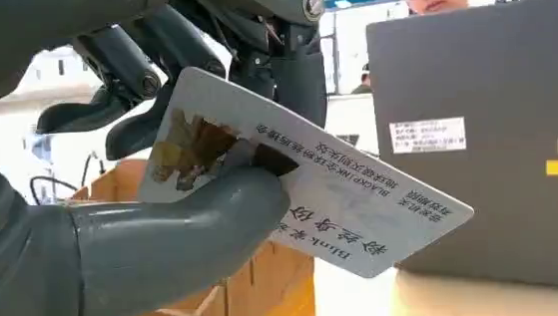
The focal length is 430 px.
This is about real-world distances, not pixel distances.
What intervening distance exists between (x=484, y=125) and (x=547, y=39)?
80mm

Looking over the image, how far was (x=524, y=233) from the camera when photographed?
14.08 inches

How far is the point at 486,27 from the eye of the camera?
1.072 feet

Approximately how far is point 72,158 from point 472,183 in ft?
2.739

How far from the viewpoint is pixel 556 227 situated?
34.4 cm

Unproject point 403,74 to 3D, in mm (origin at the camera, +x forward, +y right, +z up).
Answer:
(368, 109, 73)

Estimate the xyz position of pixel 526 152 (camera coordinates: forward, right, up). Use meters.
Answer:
(0.339, 0.201, 0.005)

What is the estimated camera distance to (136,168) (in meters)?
0.390

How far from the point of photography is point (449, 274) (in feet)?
1.324

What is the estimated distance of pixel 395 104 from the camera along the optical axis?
379mm

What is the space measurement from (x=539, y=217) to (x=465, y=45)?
0.156 metres

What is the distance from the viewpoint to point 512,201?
35.5 centimetres

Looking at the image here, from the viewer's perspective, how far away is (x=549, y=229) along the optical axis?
34.7 centimetres

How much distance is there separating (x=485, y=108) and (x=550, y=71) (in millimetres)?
54

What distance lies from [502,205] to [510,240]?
0.107ft

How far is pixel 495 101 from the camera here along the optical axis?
1.114ft

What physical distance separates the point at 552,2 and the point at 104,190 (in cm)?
39.6

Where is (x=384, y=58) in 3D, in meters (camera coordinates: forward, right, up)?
(0.371, 0.093, 0.088)
